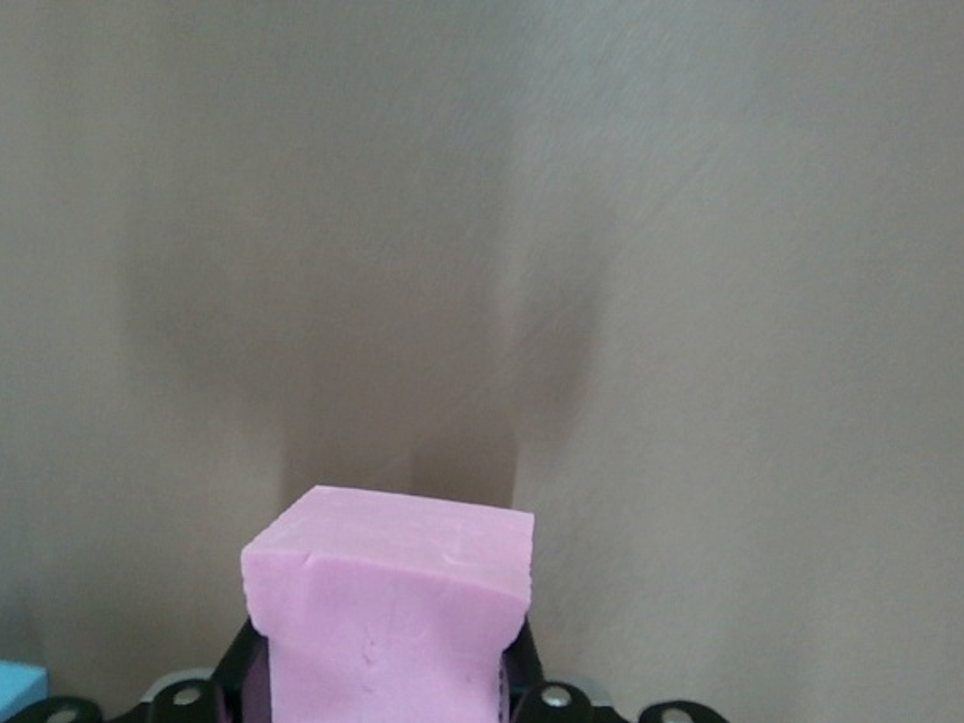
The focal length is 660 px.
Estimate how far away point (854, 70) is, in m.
0.186
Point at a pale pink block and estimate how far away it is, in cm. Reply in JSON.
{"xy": [387, 601], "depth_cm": 13.6}
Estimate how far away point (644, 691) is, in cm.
21.9
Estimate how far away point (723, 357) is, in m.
0.201
